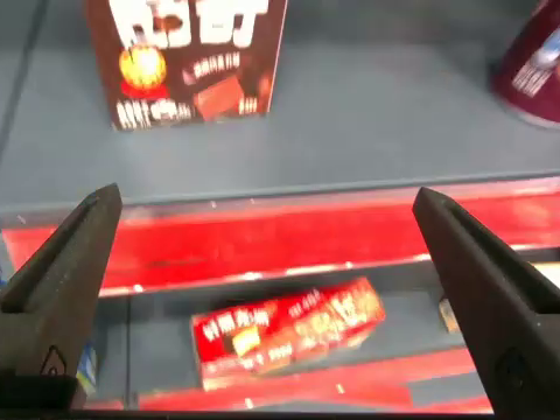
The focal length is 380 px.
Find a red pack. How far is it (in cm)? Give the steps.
Location: (261, 336)
Edge pixels: (197, 354), (383, 310)
Size in pixels = √((383 − 197)² + (354 − 310)²) = 191 px
Real size ≈ 24.2 cm
Depth = focal length × real size ÷ size in pixels = 380 × 24.2 ÷ 191 = 48.1 cm
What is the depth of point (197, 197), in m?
0.194
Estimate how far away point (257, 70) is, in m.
0.203
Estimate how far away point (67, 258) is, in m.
0.088
